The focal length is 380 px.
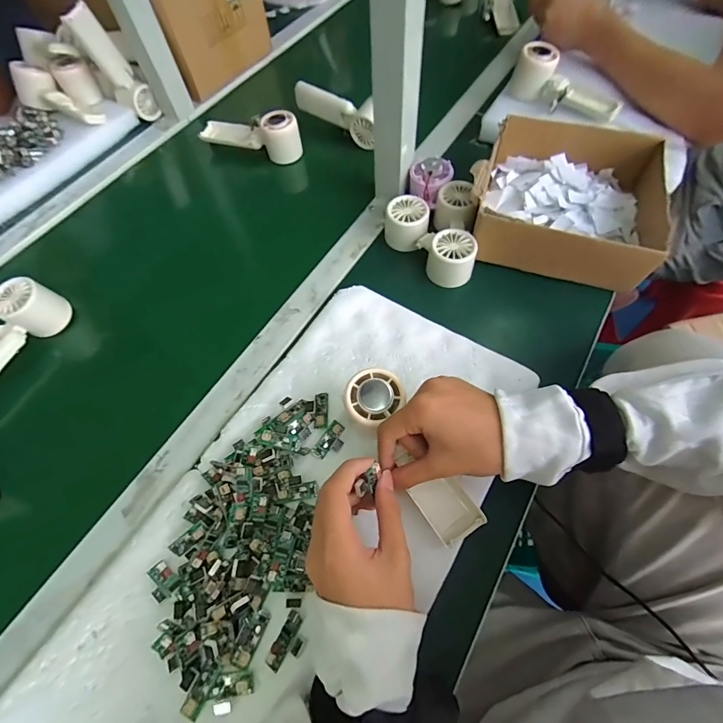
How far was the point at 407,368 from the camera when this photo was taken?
410mm

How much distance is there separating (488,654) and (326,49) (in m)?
1.207

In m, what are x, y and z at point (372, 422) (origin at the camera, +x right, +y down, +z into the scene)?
(0.009, 0.053, 0.330)

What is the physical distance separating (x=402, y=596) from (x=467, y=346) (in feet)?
0.838

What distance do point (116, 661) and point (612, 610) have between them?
0.481m

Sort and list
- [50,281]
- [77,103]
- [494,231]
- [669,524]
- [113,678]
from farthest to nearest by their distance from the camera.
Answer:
[50,281]
[77,103]
[494,231]
[669,524]
[113,678]

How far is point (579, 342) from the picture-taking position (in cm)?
52.8

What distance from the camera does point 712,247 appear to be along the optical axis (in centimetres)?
70.6

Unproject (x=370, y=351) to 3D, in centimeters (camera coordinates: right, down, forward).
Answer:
(1.0, -1.1, 42.6)

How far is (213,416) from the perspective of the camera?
0.409 metres

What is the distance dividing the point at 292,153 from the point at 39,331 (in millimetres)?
428

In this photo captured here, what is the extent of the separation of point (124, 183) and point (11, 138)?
184 millimetres

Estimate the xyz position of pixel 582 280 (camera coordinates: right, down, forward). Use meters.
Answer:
(0.264, -0.096, 0.453)

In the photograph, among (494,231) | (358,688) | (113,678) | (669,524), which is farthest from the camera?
(494,231)

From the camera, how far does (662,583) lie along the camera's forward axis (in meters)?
0.361

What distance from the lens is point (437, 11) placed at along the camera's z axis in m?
0.806

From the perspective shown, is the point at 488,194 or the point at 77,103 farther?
the point at 77,103

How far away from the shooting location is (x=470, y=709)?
0.391m

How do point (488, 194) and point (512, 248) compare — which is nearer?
point (512, 248)

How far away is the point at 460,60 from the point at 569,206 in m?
0.554

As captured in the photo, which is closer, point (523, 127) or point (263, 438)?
point (263, 438)

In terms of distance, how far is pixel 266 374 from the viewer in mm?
426

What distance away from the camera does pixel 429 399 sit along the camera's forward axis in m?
0.294
